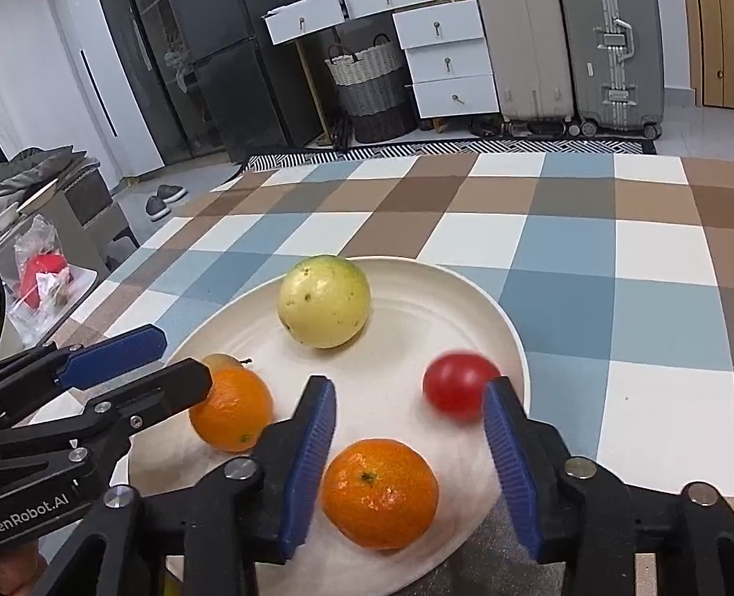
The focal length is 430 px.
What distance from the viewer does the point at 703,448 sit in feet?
0.446

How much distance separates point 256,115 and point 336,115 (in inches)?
19.00

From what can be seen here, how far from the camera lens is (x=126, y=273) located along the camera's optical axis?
1.538ft

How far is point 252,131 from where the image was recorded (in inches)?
94.24

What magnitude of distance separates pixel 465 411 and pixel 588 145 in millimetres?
1652

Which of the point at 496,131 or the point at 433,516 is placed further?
the point at 496,131

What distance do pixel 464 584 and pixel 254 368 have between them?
0.587 ft

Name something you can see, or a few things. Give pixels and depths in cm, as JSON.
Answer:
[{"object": "red tomato", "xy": [456, 386], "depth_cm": 17.9}, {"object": "cream plate", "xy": [478, 305], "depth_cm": 21.8}, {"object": "yellow-green guava", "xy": [323, 299], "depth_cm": 22.8}]

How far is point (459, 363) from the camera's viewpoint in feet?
0.601

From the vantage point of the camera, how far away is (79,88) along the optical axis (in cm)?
280.2

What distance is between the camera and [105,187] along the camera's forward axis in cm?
182.3

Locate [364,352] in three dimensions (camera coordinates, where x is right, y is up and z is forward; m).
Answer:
(-0.002, -0.032, 0.246)

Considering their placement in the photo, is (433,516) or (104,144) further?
(104,144)

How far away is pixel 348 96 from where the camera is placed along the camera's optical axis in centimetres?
197.3

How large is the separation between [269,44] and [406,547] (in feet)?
7.976

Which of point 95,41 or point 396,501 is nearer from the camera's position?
point 396,501

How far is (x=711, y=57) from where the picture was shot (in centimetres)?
130.9

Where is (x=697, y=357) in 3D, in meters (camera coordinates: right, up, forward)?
(0.170, -0.033, 0.170)
